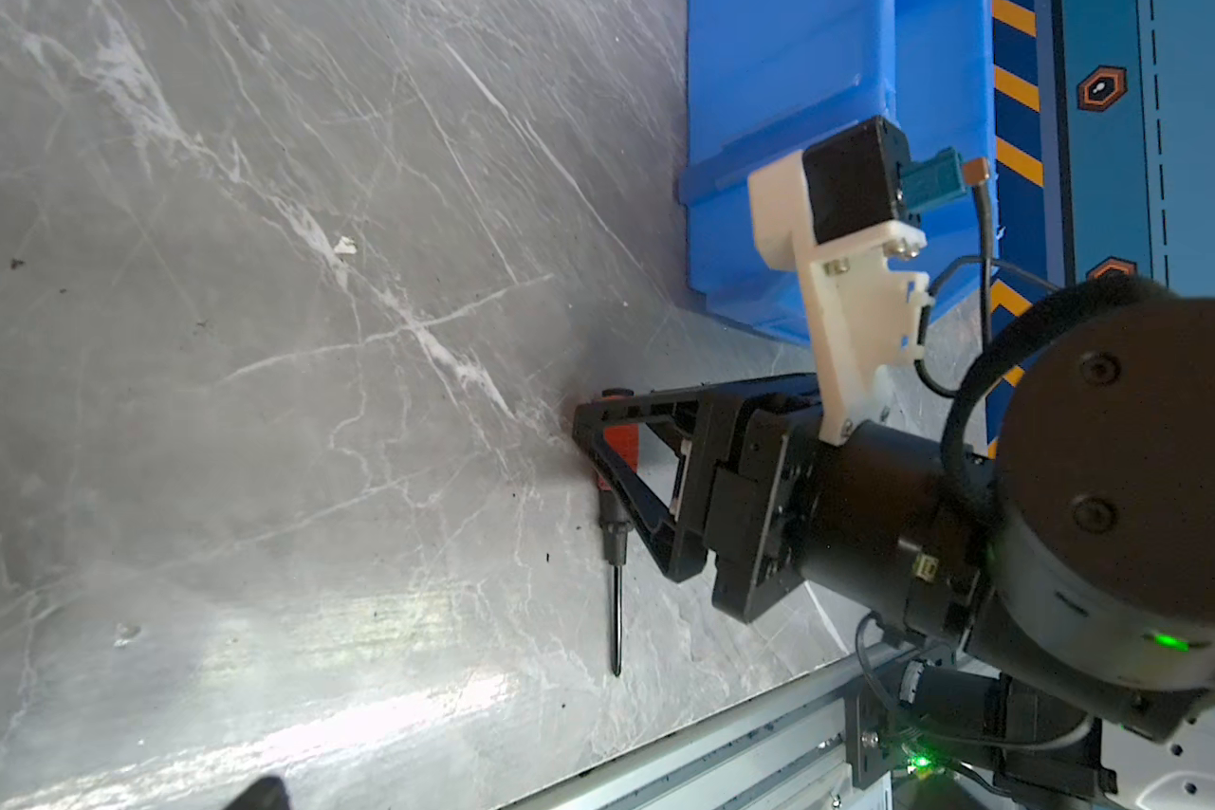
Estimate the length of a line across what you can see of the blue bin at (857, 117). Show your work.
Actual size ≈ 17.6 cm
Edge pixels: (690, 117), (992, 117)
Apparent size = 992 - 690 = 302 px
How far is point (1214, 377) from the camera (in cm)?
11.3
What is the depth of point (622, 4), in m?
0.318
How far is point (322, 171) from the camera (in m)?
0.213
